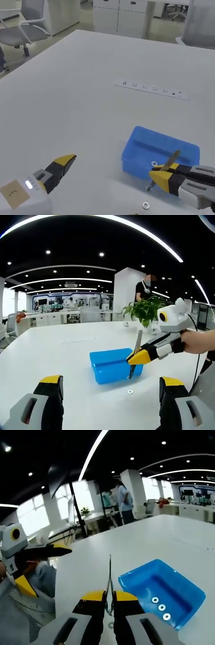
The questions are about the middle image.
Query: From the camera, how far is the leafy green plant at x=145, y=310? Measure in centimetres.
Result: 67.8 centimetres
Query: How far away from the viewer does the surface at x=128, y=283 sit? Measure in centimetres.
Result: 313.5 centimetres
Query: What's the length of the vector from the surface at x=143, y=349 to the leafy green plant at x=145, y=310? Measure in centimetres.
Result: 54.3 centimetres
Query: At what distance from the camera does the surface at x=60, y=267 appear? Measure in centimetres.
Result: 322.0 centimetres
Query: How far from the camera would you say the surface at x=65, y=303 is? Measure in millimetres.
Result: 4867 millimetres
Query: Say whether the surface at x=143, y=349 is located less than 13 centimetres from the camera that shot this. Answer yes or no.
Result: No
